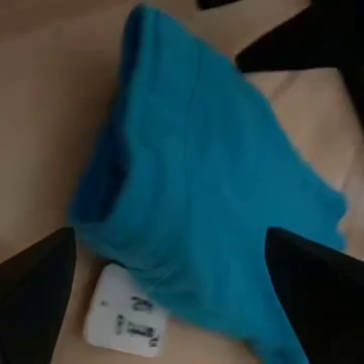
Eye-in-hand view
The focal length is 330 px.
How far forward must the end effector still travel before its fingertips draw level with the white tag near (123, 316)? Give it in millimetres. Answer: ~28 millimetres.
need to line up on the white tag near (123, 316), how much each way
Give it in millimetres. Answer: Left 21 millimetres and down 56 millimetres.
